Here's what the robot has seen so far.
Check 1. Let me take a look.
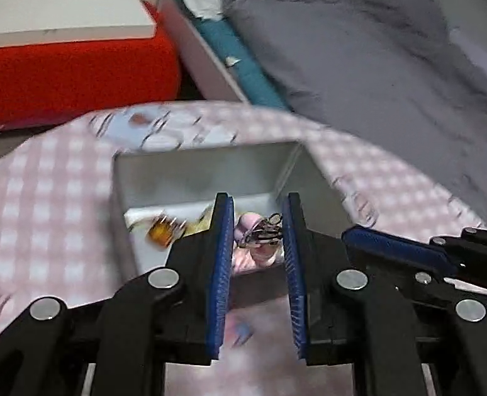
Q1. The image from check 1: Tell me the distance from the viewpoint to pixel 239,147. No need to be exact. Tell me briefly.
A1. 267 millimeters from the camera.

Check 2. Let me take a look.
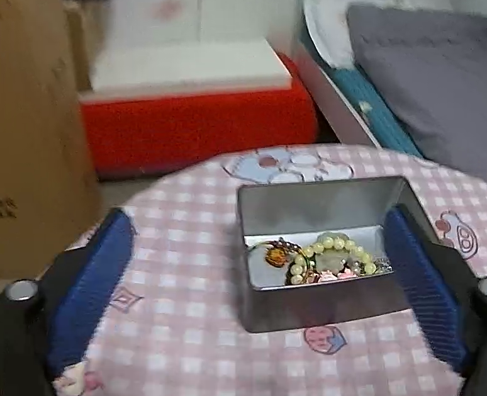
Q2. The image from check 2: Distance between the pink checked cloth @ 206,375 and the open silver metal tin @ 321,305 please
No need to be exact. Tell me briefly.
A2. Estimated: 94 millimeters.

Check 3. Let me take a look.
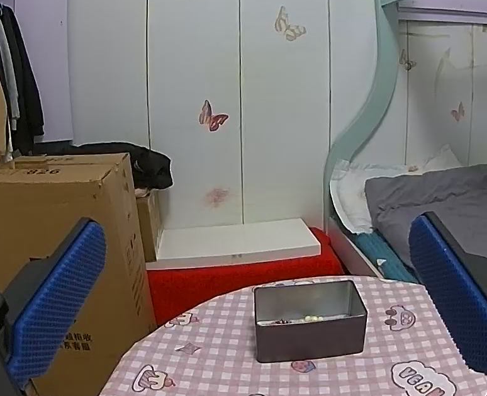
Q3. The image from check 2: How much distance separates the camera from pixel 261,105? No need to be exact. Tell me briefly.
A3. About 1183 millimeters.

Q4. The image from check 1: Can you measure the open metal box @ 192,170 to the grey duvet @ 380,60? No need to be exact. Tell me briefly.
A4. Roughly 977 millimeters.

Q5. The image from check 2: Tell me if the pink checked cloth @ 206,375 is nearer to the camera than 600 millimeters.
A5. yes

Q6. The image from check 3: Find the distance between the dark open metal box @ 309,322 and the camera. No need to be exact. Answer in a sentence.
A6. The depth is 464 millimeters.

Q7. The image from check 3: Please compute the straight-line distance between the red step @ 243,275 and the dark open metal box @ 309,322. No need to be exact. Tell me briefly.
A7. Roughly 981 millimeters.

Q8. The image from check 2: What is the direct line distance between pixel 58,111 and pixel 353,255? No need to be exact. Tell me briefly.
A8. About 733 millimeters, straight-line.

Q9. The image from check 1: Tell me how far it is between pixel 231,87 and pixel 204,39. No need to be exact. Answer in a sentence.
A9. It's about 215 millimeters.

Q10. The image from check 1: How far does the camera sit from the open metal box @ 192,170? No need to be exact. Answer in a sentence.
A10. Its depth is about 268 millimeters.

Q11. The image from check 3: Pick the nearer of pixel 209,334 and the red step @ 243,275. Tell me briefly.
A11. pixel 209,334

